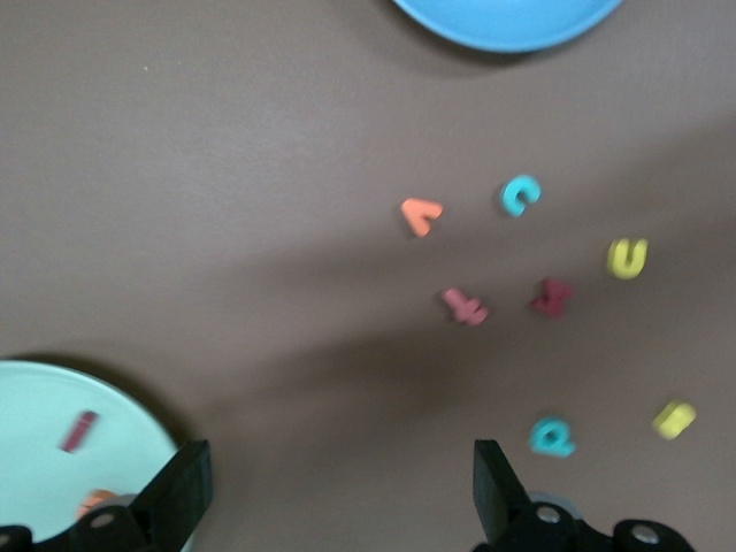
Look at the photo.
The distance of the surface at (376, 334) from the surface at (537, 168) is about 15.7 centimetres.
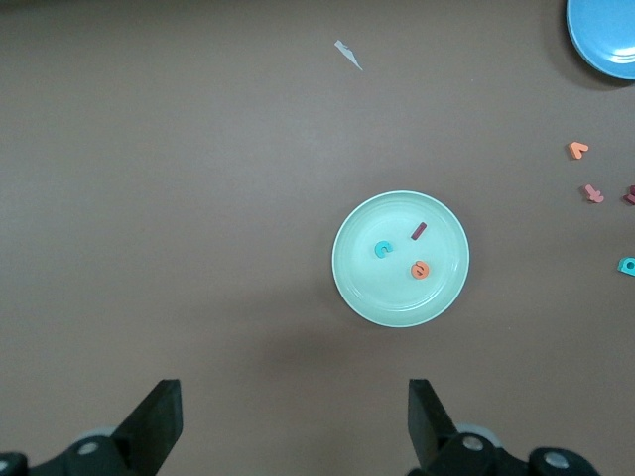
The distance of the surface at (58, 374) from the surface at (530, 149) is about 78.8 centimetres.
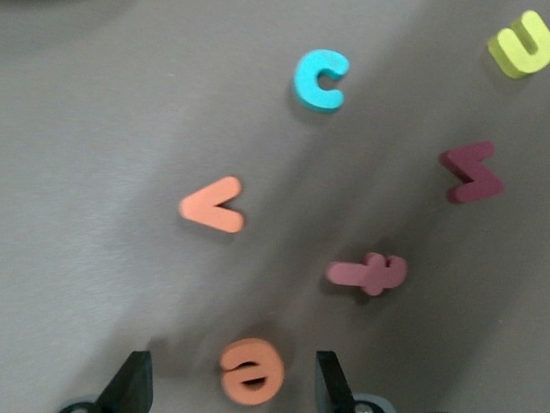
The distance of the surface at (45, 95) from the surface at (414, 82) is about 15.8 centimetres.
